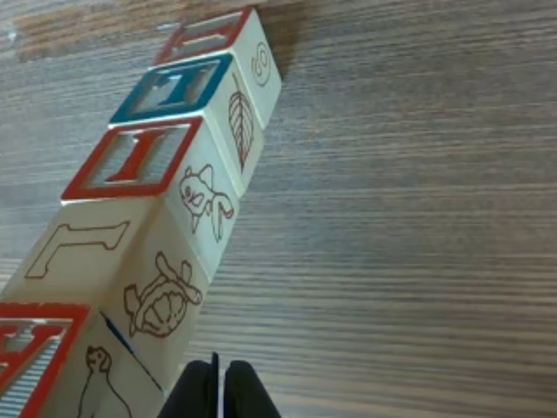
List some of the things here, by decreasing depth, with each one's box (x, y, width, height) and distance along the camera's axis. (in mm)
- wooden alphabet block: [154, 7, 127, 122], 170 mm
- wooden alphabet block: [110, 52, 154, 144], 149 mm
- wooden alphabet block: [63, 117, 176, 161], 128 mm
- wooden alphabet block: [0, 198, 210, 192], 108 mm

